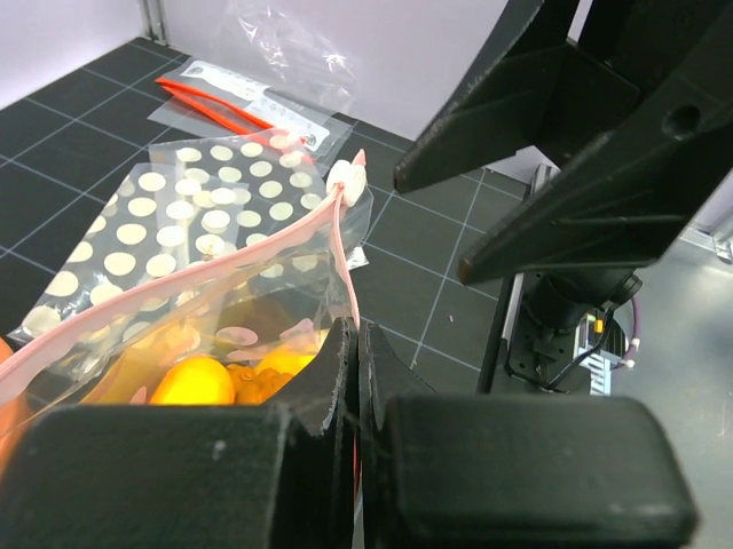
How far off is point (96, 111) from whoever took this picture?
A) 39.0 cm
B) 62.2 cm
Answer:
B) 62.2 cm
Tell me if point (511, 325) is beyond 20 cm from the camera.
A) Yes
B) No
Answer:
A) Yes
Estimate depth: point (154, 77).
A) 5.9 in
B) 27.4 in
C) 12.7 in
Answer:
B) 27.4 in
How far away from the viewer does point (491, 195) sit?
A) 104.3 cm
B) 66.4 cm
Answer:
B) 66.4 cm
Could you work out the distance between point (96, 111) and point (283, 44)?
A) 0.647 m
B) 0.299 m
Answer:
B) 0.299 m
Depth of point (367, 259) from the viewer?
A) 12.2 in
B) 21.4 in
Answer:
B) 21.4 in
